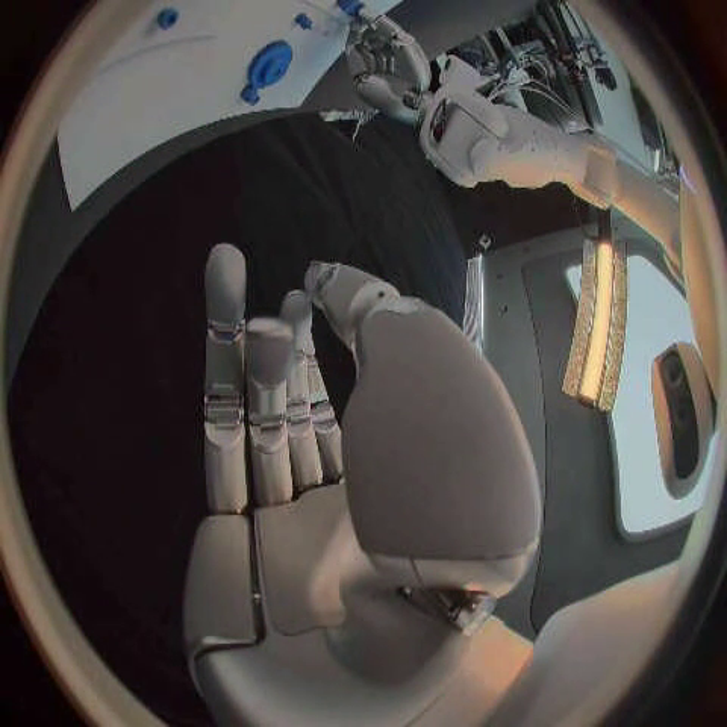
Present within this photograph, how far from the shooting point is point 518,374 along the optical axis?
55.54 inches

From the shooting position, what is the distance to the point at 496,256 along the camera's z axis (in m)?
2.197

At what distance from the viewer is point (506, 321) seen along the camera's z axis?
1717 millimetres

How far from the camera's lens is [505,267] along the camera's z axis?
79.55 inches

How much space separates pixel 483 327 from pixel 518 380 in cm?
65.0

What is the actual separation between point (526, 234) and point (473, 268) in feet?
2.802

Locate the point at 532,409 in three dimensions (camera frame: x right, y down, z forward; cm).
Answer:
(133.1, 29.4, 120.9)

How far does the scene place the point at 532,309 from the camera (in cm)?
154.1

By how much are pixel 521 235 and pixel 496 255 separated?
1.431ft

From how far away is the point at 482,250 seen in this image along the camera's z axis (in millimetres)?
2393

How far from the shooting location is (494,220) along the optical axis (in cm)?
202.6

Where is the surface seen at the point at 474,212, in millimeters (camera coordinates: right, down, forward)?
(1480, -1518, 2082)

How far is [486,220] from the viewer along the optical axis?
2.077 metres

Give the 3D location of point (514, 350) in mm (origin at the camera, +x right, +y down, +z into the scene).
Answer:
(1412, -81, 1531)

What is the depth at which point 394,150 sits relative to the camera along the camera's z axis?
1.136 metres
